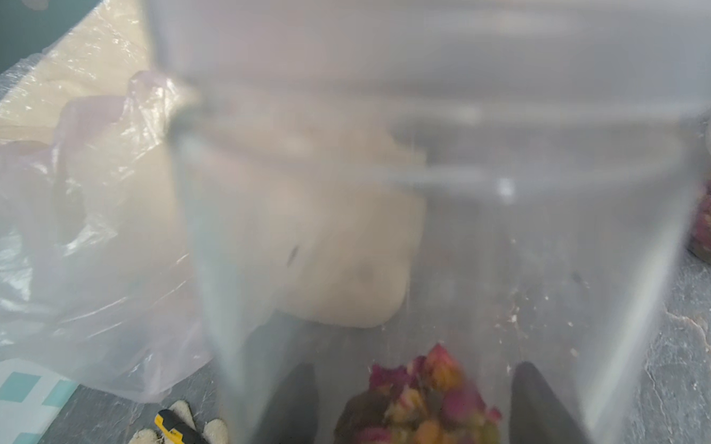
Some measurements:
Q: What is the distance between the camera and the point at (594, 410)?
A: 9.2 in, roughly.
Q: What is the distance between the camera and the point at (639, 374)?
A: 8.9 in, roughly.
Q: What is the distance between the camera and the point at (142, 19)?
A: 12.2 in, roughly.
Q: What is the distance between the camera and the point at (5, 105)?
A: 10.0 in, roughly.
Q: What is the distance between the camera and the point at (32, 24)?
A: 17.9 in, roughly.
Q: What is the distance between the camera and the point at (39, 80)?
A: 10.5 in, roughly.
